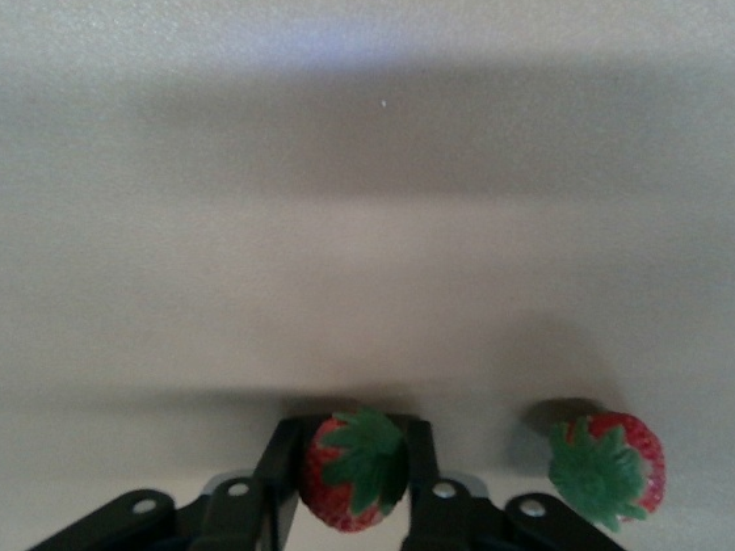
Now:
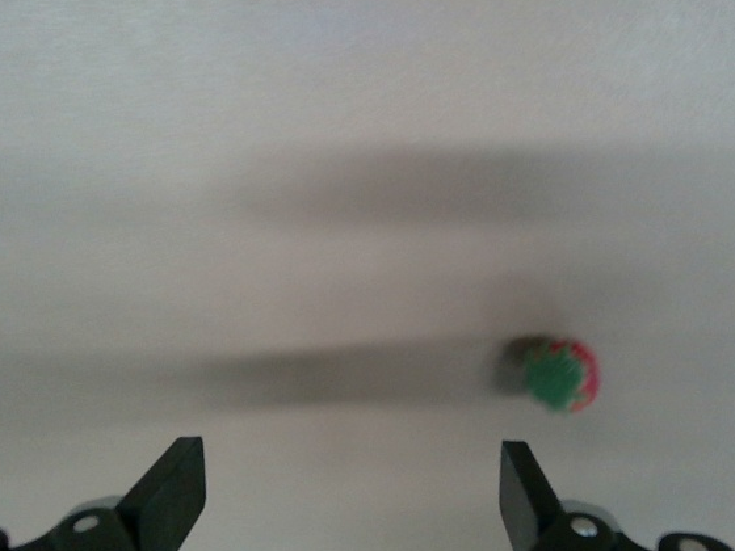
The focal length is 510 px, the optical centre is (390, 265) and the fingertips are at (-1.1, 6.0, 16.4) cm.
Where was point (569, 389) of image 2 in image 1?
[619, 500]
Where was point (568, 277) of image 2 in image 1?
[628, 322]
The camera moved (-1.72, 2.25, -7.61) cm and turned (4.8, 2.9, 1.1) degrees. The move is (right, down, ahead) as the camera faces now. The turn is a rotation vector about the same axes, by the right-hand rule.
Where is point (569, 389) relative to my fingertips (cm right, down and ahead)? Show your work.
In image 1: (619, 500)
Lens distortion: small
Without the rotation = (619, 500) rotated by (-4.8, -2.9, -1.1) degrees = (603, 544)
Shift in y = 544 - 389 = 155 px
Pixels from centre = 544 - 265 = 279 px
Depth = (focal length * move down - pixels from centre * move ahead) / shift = (510 * 2.25 - 279 * (-7.61)) / 155 = (1147.5 - (-2123.19)) / 155 = 3270.69 / 155 = 21.1 cm
Right of the camera = (x - centre x) * depth / focal length = (569 - 390) * 21.1 / 510 = 7.4 cm
Down from the camera = (y - centre y) * depth / focal length = (389 - 265) * 21.1 / 510 = 5.1 cm
From the fingertips = (right, down, depth) - fingertips = (7.4, 5.1, 21.1) - (-1.1, 6.0, 16.4) = (8.5, -0.9, 4.7) cm
If I closed now, would that point be between the fingertips? no
